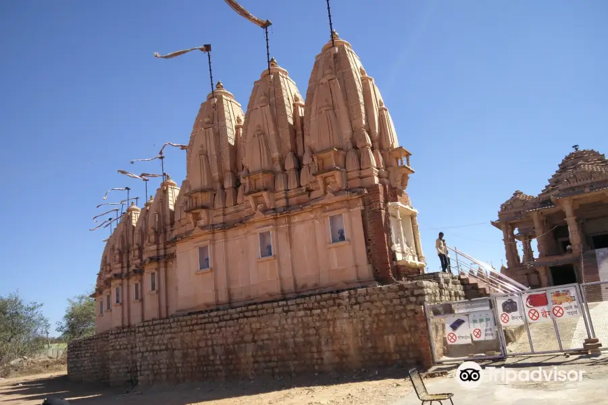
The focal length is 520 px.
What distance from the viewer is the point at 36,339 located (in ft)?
193

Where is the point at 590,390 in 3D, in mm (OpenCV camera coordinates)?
(5369, 3531, 9688)

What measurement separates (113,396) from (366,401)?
15.1 metres

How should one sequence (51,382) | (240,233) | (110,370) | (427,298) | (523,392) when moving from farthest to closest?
1. (51,382)
2. (110,370)
3. (240,233)
4. (427,298)
5. (523,392)

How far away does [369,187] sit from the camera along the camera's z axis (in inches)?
713

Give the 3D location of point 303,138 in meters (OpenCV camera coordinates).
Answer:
(-0.01, -2.64, 21.16)

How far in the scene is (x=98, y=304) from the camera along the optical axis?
1465 inches

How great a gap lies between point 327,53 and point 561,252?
23.6m

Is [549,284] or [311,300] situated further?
[549,284]

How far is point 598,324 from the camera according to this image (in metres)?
16.2

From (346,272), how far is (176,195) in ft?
52.5

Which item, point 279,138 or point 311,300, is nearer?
point 311,300

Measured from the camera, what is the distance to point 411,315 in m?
15.1

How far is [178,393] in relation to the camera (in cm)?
1914

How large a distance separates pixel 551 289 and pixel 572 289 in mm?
475

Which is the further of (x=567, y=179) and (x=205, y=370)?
(x=567, y=179)

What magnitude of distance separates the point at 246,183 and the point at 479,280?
32.3 feet

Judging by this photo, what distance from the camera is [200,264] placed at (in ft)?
73.4

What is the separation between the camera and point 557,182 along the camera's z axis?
3347cm

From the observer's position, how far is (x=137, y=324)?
22938mm

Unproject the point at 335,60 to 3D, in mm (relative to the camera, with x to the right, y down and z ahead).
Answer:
(1234, -5587, 20281)

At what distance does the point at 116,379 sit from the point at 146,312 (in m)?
3.87

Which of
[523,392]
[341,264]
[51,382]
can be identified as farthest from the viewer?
[51,382]
